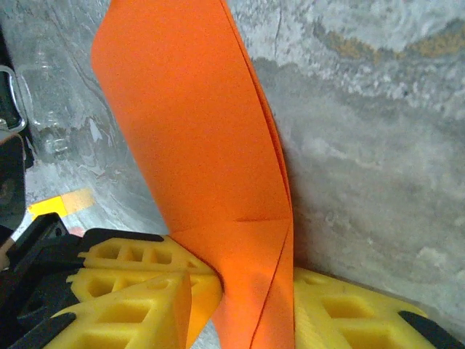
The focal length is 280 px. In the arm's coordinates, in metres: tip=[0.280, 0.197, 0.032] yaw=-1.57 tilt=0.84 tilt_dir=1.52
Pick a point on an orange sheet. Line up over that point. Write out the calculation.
Orange sheet: pixel (173, 68)
Spot straight below the gripper: (265, 262)
Offset right in the image ≈ -0.048 m
Offset up in the image ≈ 0.064 m
Image right, in the arm's axes = (cos(yaw), sin(yaw)) = (cos(-1.57), sin(-1.57)) = (0.001, -1.000)
Image up, in the arm's axes = (-sin(yaw), cos(yaw)) = (1.000, 0.001)
Move = offset right * image right + offset up * image up = -0.048 * (0.001, -1.000) + 0.064 * (1.000, 0.001) = (0.064, 0.048) m
New position = tip + move = (0.280, 0.197) + (0.064, 0.048) = (0.344, 0.245) m
Distance to move = sqrt(0.064^2 + 0.048^2) = 0.080 m
Lined up already (within 0.02 m)? 0.080 >= 0.02, so no
